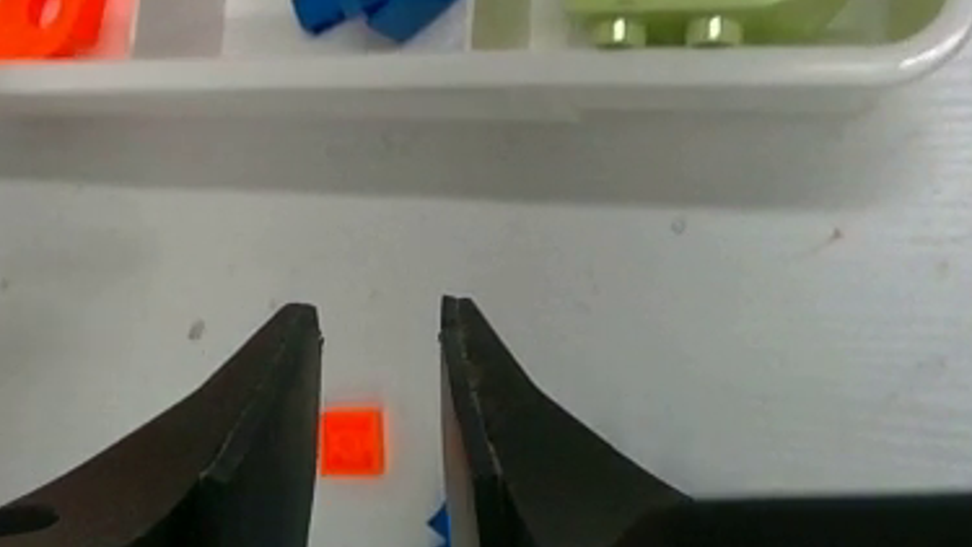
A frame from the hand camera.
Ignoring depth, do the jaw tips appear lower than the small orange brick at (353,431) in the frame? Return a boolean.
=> False
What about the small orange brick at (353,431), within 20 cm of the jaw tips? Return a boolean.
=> True
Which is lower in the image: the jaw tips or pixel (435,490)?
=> Pixel (435,490)
